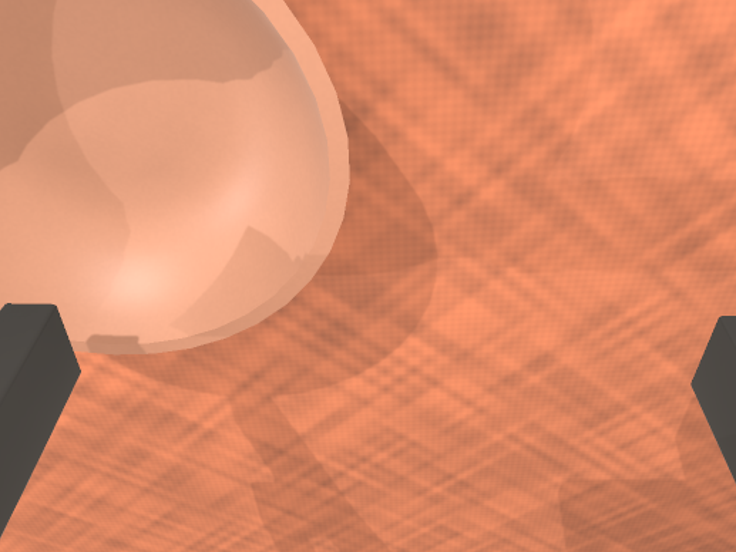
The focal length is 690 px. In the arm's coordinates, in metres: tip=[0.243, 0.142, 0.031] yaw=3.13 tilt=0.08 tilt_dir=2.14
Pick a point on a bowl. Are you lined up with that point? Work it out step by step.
Bowl: at (111, 130)
Spot straight below the gripper: (376, 214)
Offset right in the picture: about -0.046 m
Offset up in the picture: about 0.022 m
Picture right, in the arm's axes = (cos(yaw), sin(yaw)) = (cos(3.13), sin(3.13)) = (-1.000, 0.012)
Picture up, in the arm's axes = (-sin(yaw), cos(yaw)) = (-0.012, -1.000)
Move = offset right * picture right + offset up * picture up = -0.046 * (-1.000, 0.012) + 0.022 * (-0.012, -1.000) = (0.046, -0.023) m
Goal = tip + move = (0.243, 0.142) + (0.046, -0.023) = (0.289, 0.119) m
Distance to move = sqrt(0.046^2 + (-0.023)^2) = 0.051 m
Lined up (within 0.02 m)? 0.051 >= 0.02, so no
